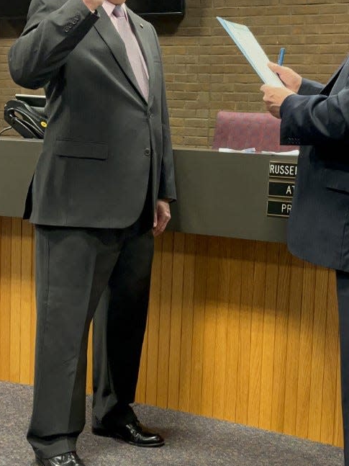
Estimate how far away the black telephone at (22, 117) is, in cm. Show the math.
Edge pixels: (24, 93), (24, 139)
Physical span parallel to the image plane: about 16.0 cm
Apparent span = 139 - 93 = 46 px
Focal length: about 770 px
Distance = focal length * physical span / apparent span = 770 * 16.0 / 46 = 267.8 cm
